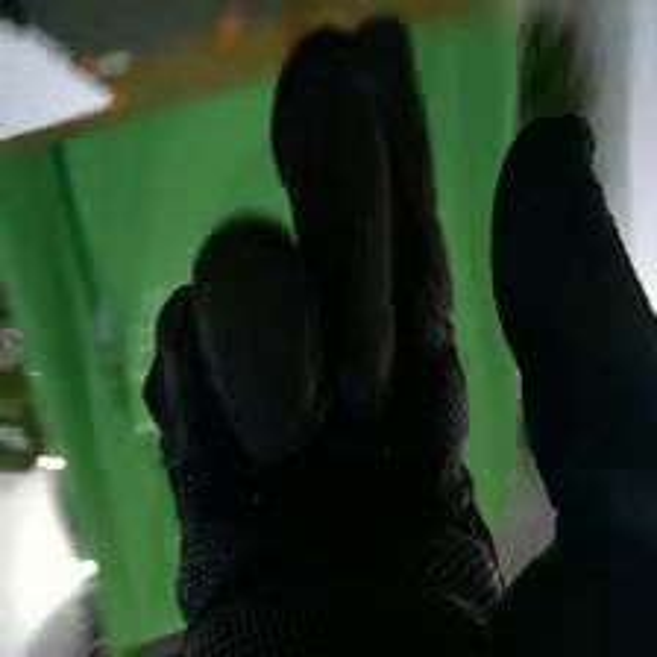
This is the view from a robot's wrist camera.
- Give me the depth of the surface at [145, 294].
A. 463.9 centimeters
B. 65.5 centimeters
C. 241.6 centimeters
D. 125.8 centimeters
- D
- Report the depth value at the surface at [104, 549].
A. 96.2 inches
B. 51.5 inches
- B
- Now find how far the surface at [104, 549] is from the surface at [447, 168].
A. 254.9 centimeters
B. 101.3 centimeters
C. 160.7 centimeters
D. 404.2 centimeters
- C
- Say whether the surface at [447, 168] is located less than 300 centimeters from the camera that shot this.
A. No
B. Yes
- B
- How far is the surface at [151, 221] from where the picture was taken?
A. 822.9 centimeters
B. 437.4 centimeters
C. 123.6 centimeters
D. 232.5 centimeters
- C
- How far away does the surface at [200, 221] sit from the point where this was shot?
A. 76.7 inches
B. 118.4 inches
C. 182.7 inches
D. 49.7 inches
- D
